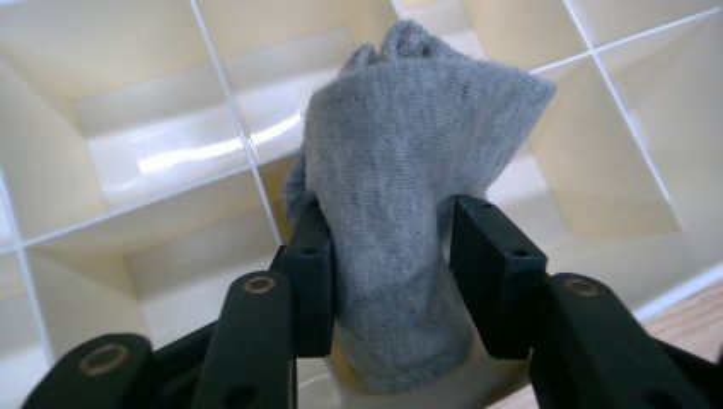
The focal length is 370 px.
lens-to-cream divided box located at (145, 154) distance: 5.5 in
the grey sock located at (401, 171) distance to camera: 3.0 in
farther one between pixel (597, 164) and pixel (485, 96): pixel (597, 164)
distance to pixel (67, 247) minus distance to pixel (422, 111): 0.9 in
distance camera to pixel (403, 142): 3.2 in
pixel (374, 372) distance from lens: 3.3 in
